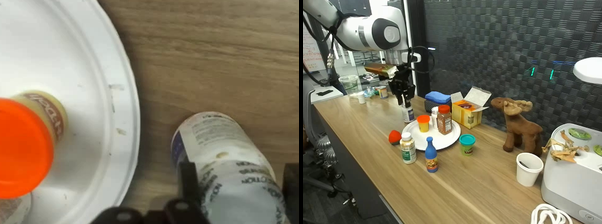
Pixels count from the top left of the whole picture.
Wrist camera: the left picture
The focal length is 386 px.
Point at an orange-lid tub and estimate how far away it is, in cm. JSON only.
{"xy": [4, 145], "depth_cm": 18.6}
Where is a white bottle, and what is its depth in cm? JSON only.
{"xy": [226, 140], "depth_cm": 18.3}
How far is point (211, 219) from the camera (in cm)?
15.9
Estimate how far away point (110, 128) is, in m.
0.23
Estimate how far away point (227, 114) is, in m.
0.24
